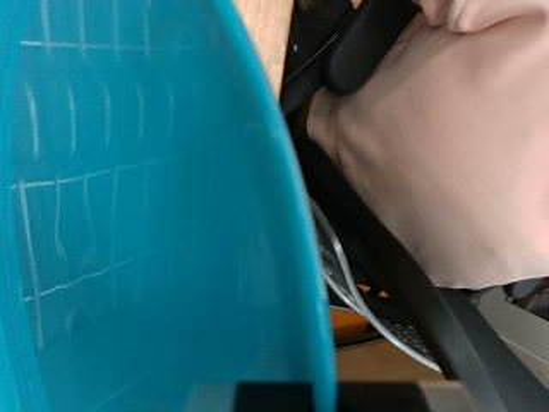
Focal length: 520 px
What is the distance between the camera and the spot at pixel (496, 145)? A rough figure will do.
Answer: Approx. 509 mm
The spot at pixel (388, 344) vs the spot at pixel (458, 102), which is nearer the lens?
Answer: The spot at pixel (458, 102)
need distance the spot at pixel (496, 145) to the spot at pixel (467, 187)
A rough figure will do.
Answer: Approx. 57 mm
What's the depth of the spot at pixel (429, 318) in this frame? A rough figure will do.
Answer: Approx. 457 mm
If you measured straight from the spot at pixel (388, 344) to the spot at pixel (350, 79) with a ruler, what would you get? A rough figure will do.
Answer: Approx. 1137 mm
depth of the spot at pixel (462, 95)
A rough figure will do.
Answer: Approx. 517 mm
